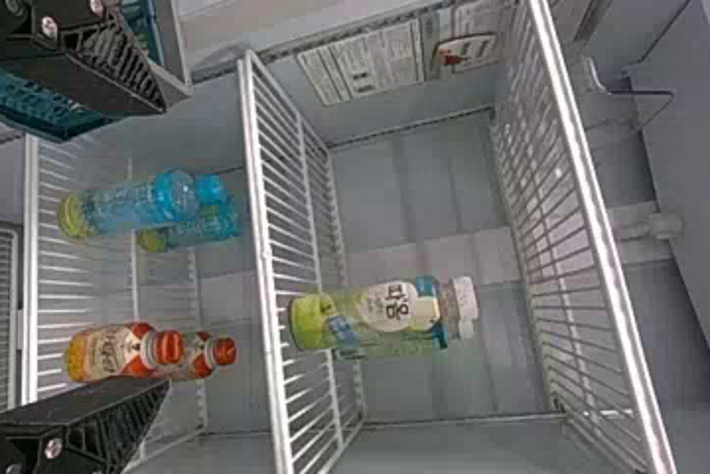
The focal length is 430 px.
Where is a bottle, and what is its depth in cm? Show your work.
Position in the image: (115, 350)
Edges: (66, 356), (182, 345)
Apparent size = sqrt((182 - 66)**2 + (356 - 345)**2) = 117 px
Actual size ~ 13.1 cm
Distance from the camera = focal length * actual size / apparent size = 430 * 13.1 / 117 = 48.1 cm
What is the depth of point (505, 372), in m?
0.63
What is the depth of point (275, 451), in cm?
36.9
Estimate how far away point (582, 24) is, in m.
0.50
